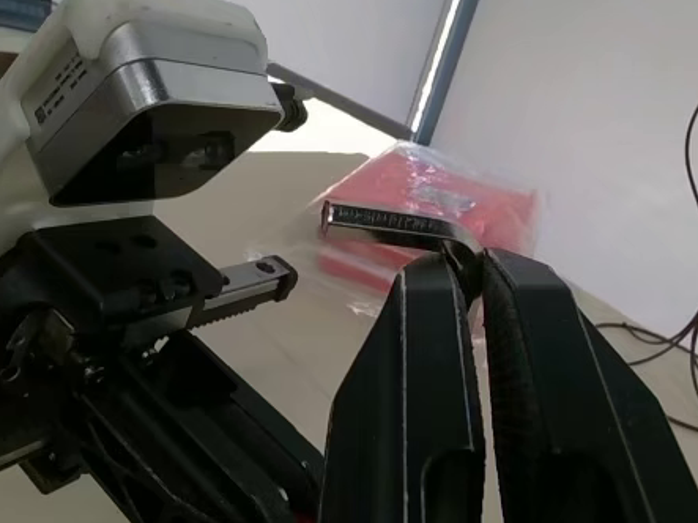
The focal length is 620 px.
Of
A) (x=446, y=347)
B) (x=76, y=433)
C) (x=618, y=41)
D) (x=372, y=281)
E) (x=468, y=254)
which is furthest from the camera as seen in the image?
(x=618, y=41)

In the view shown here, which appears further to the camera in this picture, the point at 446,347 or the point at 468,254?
the point at 468,254

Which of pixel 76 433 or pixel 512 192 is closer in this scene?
pixel 76 433

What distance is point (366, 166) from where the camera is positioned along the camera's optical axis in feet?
2.160

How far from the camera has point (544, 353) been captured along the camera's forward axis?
68 millimetres

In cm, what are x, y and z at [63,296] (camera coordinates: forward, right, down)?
(12.9, -5.8, 0.7)

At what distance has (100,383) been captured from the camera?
0.425 feet

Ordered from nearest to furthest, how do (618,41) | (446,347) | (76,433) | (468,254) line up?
1. (446,347)
2. (468,254)
3. (76,433)
4. (618,41)

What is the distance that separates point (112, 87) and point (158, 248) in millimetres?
49

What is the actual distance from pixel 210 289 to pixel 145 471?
0.045 m

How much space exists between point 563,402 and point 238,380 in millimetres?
94

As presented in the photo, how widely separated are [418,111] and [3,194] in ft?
3.125

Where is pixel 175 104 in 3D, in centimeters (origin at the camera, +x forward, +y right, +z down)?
(11.4, -3.1, -2.9)

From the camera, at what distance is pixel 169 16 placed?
11.6 cm

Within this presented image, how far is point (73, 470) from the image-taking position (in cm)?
14.3

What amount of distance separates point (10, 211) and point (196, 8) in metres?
0.058

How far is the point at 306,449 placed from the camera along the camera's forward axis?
13.3 cm

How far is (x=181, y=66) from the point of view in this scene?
11.7 centimetres

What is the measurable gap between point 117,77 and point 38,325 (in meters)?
0.055

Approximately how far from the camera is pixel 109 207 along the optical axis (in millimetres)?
149

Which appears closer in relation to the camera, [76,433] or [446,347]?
[446,347]

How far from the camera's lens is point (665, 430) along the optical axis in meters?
0.062

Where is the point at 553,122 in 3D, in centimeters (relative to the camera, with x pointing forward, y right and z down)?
(87.0, 29.2, -19.9)
